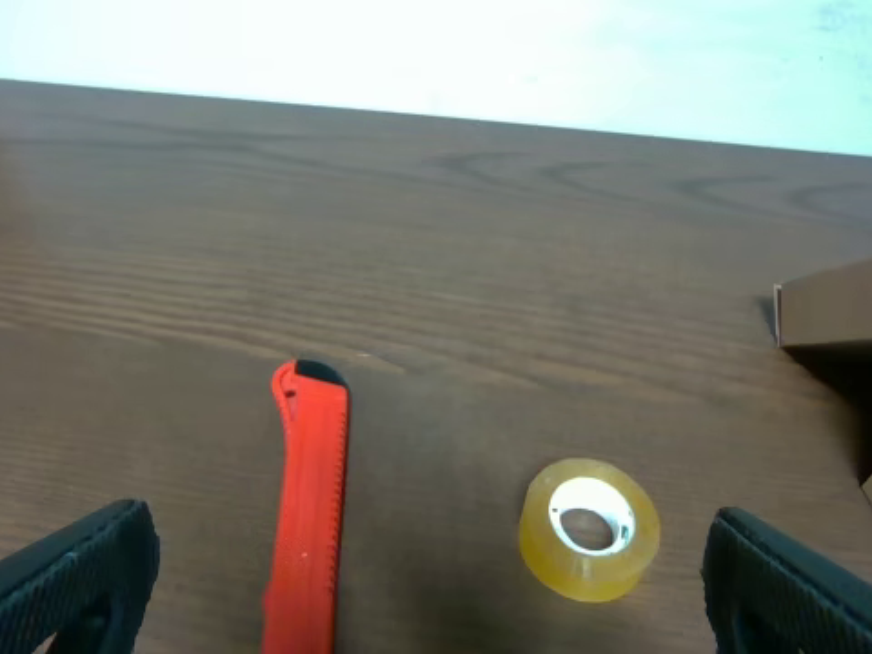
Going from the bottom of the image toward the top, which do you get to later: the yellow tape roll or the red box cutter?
the red box cutter
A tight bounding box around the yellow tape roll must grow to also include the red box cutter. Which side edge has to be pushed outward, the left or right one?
left
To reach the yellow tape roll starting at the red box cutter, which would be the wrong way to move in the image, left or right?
left
